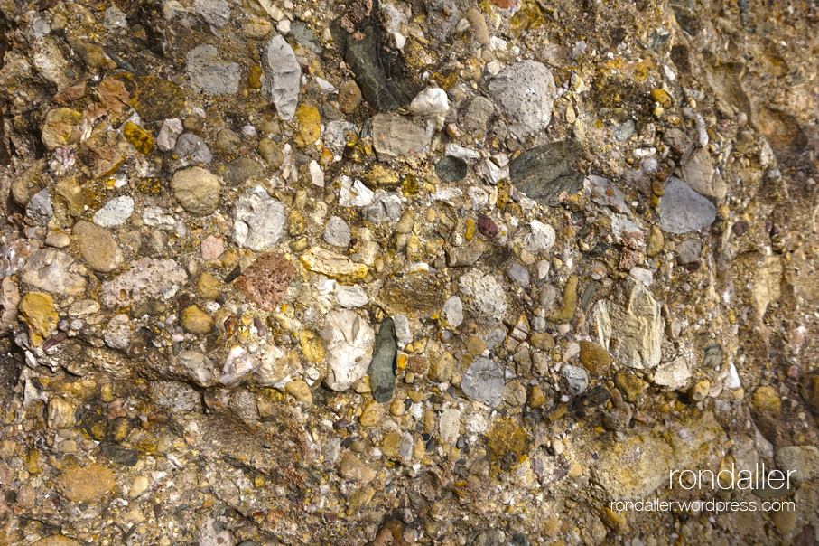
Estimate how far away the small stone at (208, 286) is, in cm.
56.6
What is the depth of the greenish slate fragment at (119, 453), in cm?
56.7
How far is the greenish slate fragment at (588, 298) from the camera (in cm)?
65.2
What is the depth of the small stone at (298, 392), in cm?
58.4
